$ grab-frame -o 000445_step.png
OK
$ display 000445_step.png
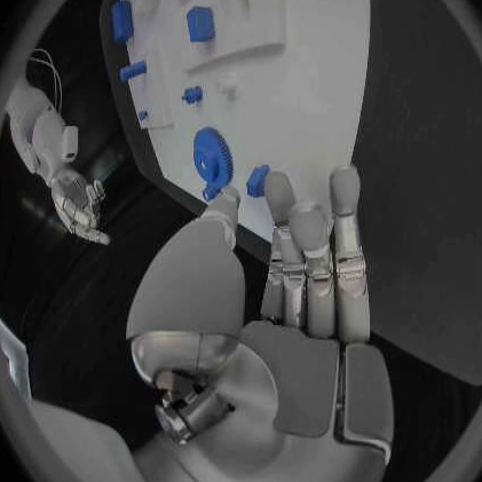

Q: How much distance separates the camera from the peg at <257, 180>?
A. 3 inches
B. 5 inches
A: B. 5 inches
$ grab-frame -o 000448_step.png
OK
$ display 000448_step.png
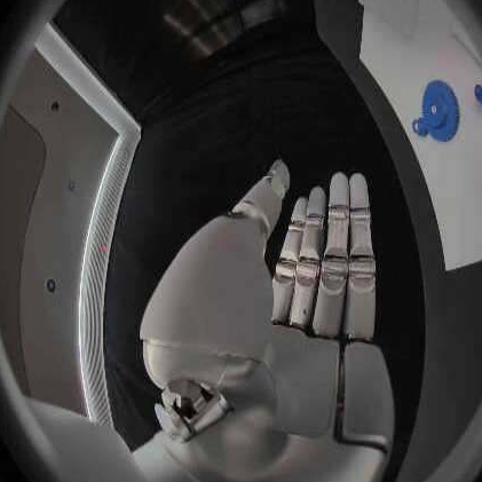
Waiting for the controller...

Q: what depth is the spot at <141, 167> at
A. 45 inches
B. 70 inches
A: A. 45 inches
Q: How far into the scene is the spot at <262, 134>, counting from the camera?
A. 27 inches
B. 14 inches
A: A. 27 inches
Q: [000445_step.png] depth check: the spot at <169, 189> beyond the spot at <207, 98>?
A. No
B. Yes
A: B. Yes
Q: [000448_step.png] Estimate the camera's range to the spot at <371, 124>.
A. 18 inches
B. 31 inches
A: A. 18 inches
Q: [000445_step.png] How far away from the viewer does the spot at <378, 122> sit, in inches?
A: 2 inches
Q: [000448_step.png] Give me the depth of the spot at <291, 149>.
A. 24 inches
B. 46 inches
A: A. 24 inches
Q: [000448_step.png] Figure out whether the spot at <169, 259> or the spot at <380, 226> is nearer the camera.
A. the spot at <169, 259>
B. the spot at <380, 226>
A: B. the spot at <380, 226>
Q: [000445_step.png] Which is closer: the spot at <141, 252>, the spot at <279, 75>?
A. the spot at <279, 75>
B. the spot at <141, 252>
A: A. the spot at <279, 75>
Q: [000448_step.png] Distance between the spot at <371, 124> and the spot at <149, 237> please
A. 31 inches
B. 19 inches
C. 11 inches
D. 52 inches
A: D. 52 inches
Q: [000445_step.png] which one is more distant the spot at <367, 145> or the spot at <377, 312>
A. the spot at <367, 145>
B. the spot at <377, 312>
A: B. the spot at <377, 312>
